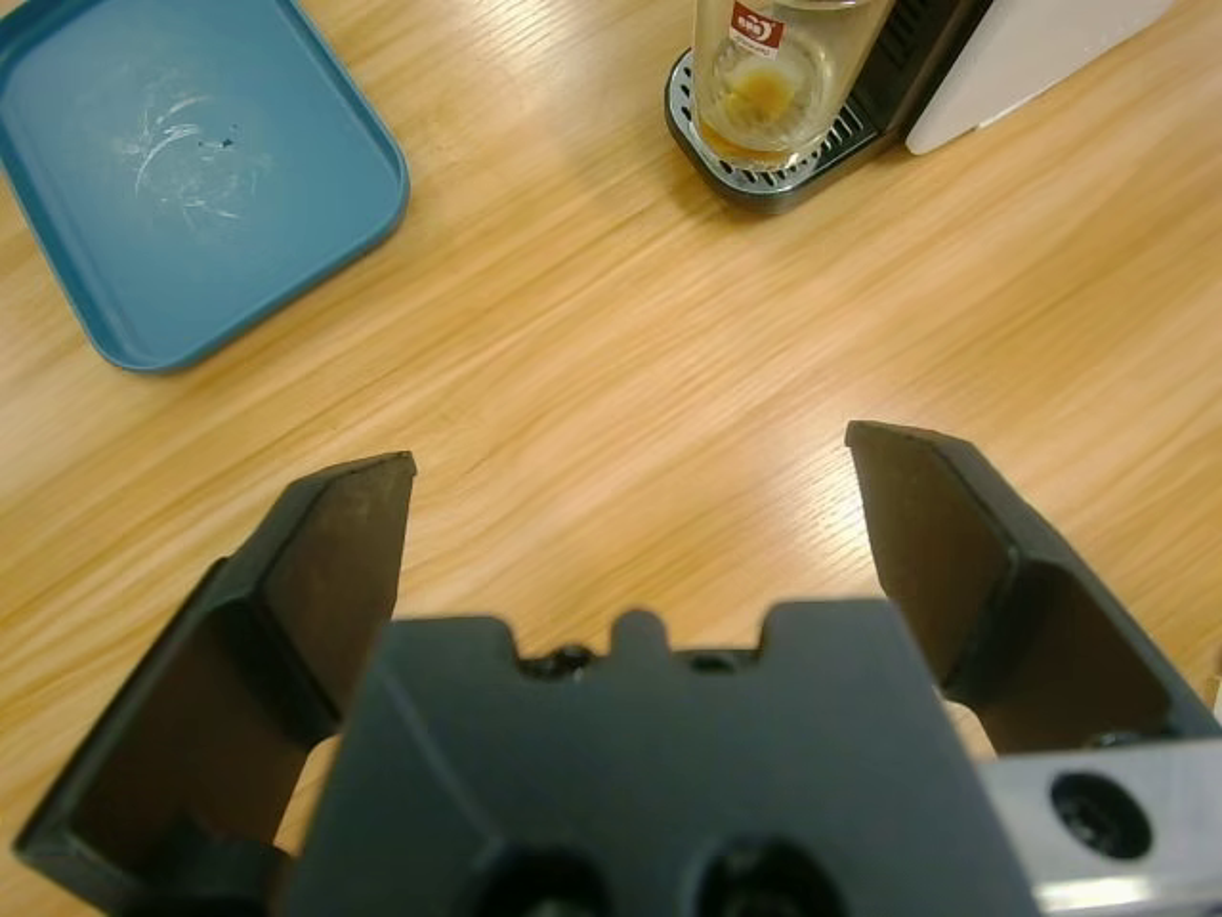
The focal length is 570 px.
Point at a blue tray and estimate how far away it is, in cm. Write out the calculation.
Position in the image: (172, 165)
Endpoints: (30, 231), (331, 50)
Size in pixels = √((331 - 30)² + (231 - 50)²) = 351 px
Physical size ≈ 17.4 cm
Distance from the camera = focal length × physical size / size in pixels = 570 × 17.4 / 351 = 28.3 cm
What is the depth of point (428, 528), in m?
0.260
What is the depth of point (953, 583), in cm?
8.5
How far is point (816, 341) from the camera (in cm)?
26.8
